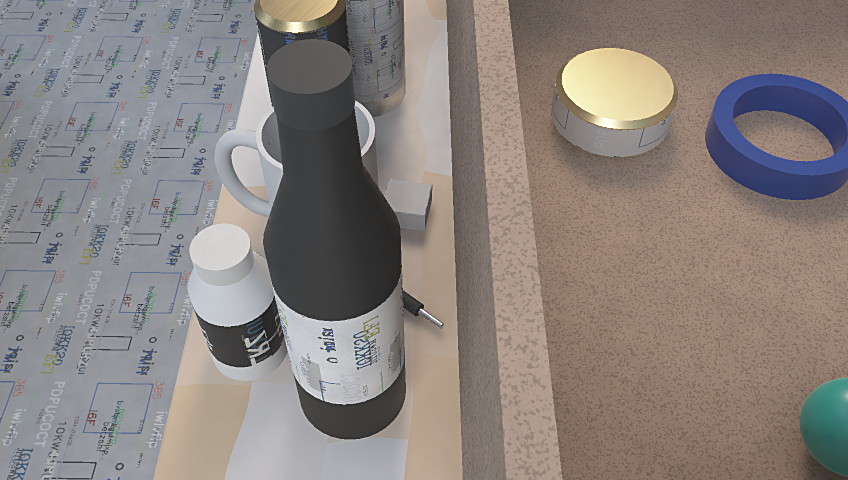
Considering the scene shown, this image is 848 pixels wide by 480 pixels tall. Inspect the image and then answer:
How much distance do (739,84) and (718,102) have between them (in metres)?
0.027

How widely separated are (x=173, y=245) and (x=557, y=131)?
127.8 cm

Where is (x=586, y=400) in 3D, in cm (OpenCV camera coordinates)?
(9.0, 8.9, 46.6)

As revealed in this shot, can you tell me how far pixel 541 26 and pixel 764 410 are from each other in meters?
0.357

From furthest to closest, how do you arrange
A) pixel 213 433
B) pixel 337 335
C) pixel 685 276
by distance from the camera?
pixel 685 276 > pixel 213 433 > pixel 337 335

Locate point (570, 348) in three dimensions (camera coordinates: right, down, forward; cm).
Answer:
(8.5, 6.3, 48.7)

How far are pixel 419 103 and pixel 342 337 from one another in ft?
0.957

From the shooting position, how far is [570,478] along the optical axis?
1.434ft

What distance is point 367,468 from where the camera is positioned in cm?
44.4

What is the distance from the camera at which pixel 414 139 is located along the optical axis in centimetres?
60.2

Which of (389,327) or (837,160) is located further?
(837,160)

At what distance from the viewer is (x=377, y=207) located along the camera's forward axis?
0.345 metres

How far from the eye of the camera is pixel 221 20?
2.202 meters

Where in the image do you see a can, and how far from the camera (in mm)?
(613, 102), 570 mm

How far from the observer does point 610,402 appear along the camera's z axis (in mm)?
465

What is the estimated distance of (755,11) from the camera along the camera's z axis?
2.274 feet

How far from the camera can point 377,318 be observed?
376mm
